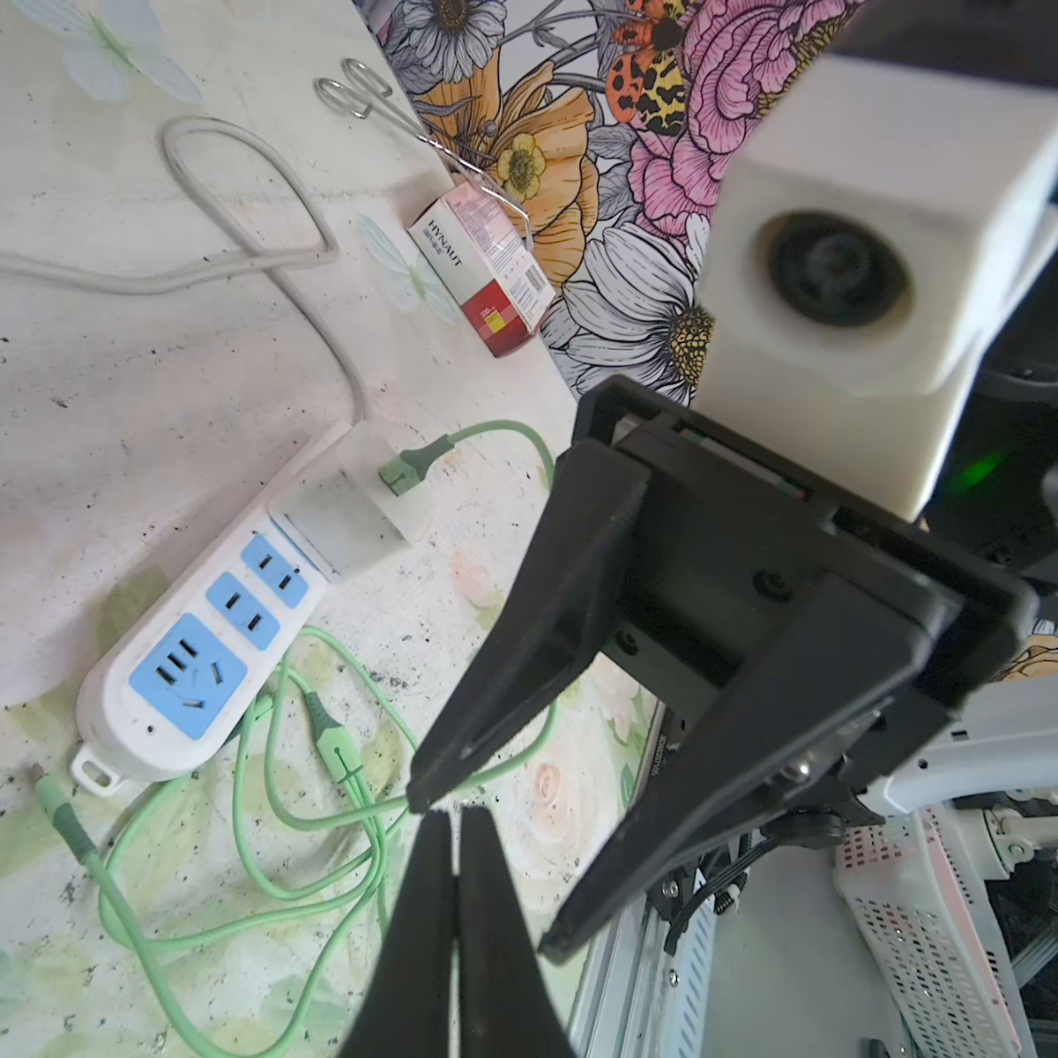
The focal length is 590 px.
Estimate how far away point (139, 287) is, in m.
0.30
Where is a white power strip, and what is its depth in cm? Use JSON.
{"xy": [172, 689], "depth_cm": 22.3}
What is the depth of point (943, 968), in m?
0.61
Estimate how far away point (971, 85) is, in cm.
7.2
